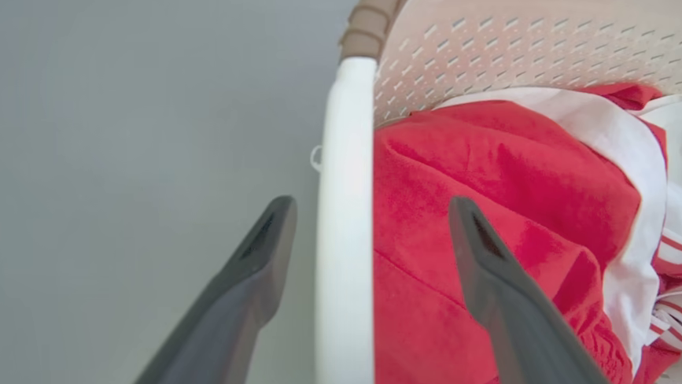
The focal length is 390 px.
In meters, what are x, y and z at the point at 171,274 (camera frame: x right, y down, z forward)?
(-0.096, 0.047, 0.223)

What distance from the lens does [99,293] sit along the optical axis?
0.21 metres

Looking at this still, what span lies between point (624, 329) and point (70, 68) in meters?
0.32

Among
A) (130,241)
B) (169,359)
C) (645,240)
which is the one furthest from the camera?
(130,241)

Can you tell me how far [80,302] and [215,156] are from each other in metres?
0.11

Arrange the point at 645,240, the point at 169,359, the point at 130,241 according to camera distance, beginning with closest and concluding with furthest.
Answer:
1. the point at 169,359
2. the point at 645,240
3. the point at 130,241

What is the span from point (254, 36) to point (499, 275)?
0.21 metres

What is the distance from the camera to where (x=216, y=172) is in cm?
23.0

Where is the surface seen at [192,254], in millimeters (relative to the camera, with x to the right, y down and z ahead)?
(-85, 36, 225)

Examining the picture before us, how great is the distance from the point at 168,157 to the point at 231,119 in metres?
0.04

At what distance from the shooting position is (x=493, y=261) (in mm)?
78

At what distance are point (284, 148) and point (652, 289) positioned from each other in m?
0.20

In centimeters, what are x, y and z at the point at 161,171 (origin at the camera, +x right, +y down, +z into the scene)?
(-10.3, -1.2, 22.6)

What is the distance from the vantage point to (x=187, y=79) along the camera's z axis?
22.8 cm

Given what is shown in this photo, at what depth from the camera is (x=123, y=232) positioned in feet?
0.72

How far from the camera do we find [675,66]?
176 millimetres

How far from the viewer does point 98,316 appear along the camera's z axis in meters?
0.21

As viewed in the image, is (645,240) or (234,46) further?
(234,46)

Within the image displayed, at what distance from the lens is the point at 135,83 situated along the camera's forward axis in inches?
8.82

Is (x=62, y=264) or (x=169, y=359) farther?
(x=62, y=264)

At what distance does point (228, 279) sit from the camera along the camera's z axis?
0.08 metres

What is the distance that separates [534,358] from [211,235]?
19.6cm

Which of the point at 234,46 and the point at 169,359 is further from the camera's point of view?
the point at 234,46
